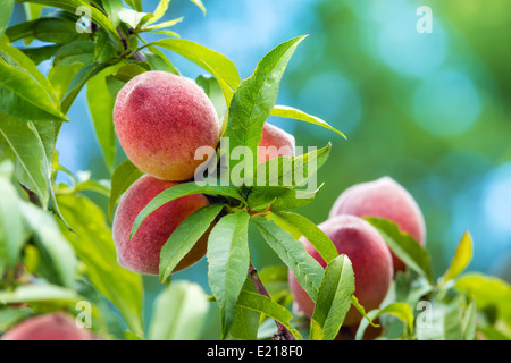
[request] What's nearer the camera in this picture, the green leaf located at [102, 258] or the peach located at [165, 124]?
[reply] the peach
[request] Estimate the distance from the camera to point [254, 85]. (Unit: cm)
[reply] 49.6 cm
[request] What is the distance between the camera and point [286, 145] (cm)?
[reply] 55.9 cm
[request] How far does the camera sit from the twig located at [264, 292] (cm)?
[reply] 51.8 cm
[request] From the camera, how far is the narrow pointed leaf located at [258, 98] (cm)?
[reply] 49.8 cm
